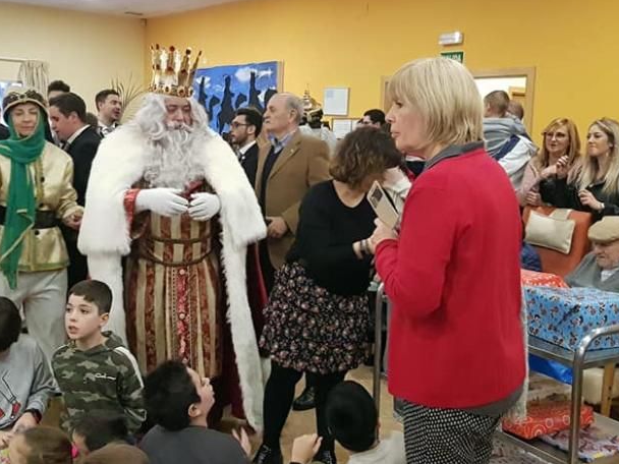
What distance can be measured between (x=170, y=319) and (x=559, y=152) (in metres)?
2.71

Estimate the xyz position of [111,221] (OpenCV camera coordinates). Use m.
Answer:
(-0.73, -0.04, 2.71)

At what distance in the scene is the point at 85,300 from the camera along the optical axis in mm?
2430

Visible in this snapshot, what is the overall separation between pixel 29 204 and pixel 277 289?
1105 mm

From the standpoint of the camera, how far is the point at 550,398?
2.52 metres

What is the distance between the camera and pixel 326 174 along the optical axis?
3647mm

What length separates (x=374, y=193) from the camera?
1821 mm

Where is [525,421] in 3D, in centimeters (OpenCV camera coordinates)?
(66, 58, 233)

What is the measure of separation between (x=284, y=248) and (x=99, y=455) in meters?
2.07

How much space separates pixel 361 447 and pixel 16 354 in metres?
1.32

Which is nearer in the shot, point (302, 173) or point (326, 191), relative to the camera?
point (326, 191)

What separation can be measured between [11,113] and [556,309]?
222cm

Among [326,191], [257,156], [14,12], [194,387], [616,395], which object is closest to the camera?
[194,387]

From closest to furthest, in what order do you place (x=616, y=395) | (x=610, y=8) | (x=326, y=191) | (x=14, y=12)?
1. (x=326, y=191)
2. (x=616, y=395)
3. (x=610, y=8)
4. (x=14, y=12)

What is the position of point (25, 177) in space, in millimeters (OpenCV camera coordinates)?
(-1151, -221, 2949)

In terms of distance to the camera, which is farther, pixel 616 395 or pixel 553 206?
pixel 553 206

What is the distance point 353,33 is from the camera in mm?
7400

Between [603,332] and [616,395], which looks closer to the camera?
[603,332]

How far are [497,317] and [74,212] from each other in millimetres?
1987

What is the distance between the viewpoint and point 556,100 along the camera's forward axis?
5.74 metres

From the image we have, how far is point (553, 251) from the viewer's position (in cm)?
396

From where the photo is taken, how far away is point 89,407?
7.96 feet

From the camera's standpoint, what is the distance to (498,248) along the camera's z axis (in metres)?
1.62
